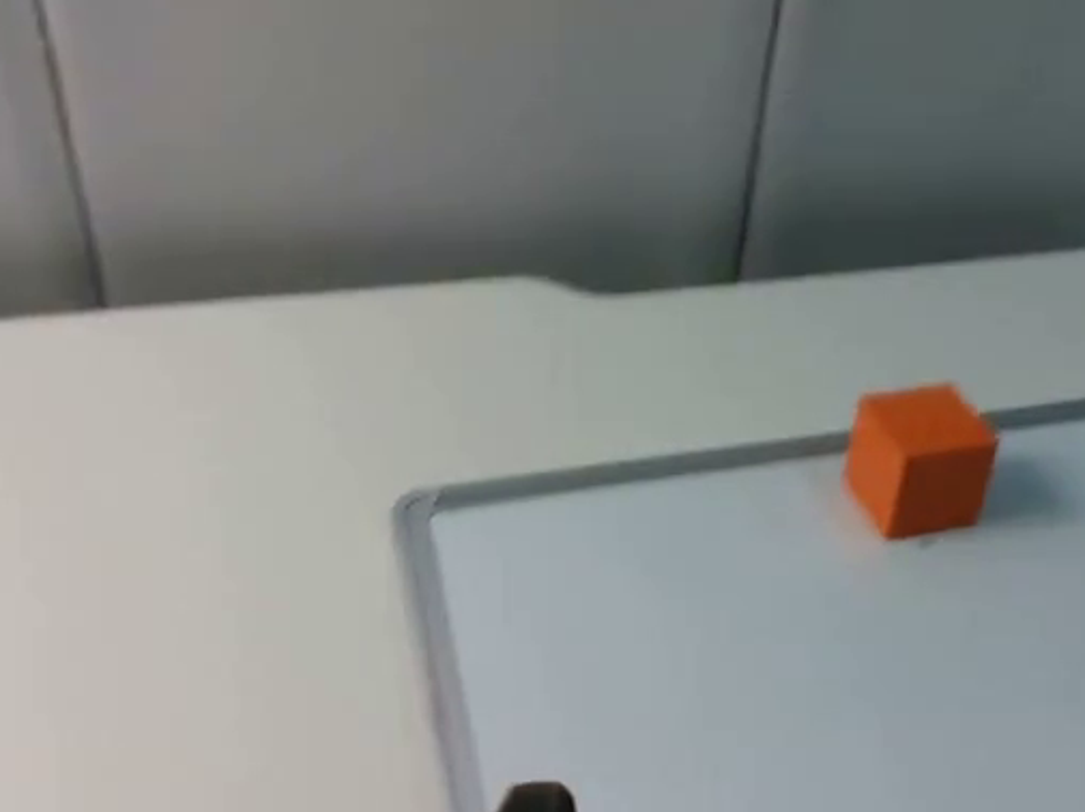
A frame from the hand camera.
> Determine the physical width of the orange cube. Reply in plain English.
The orange cube has a width of 2.8 inches.
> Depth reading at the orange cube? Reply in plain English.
The orange cube is at a depth of 23.5 inches.
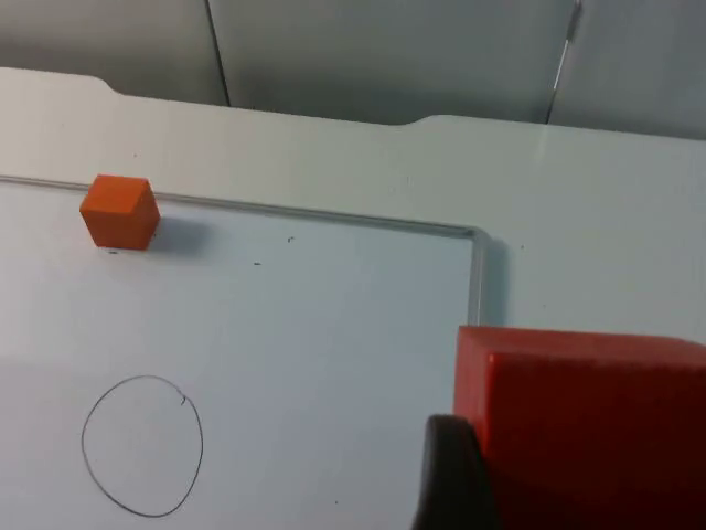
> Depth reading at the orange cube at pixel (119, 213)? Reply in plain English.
The orange cube at pixel (119, 213) is at a depth of 23.9 inches.
